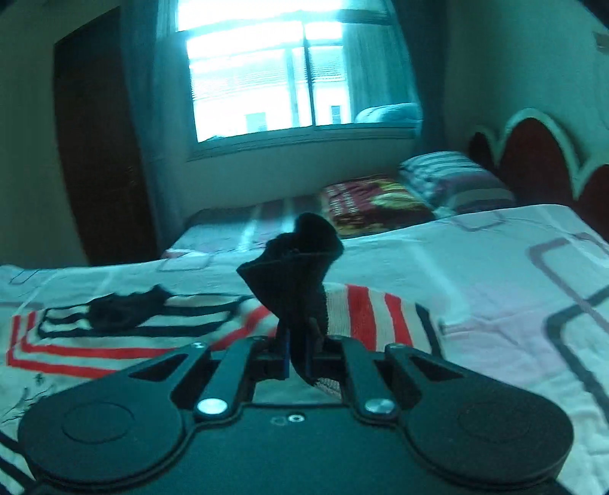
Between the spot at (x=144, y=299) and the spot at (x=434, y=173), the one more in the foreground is the spot at (x=144, y=299).
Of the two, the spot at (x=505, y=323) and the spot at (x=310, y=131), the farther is the spot at (x=310, y=131).
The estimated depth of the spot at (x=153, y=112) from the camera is 1.45 metres.
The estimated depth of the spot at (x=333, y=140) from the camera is 1.74 metres.
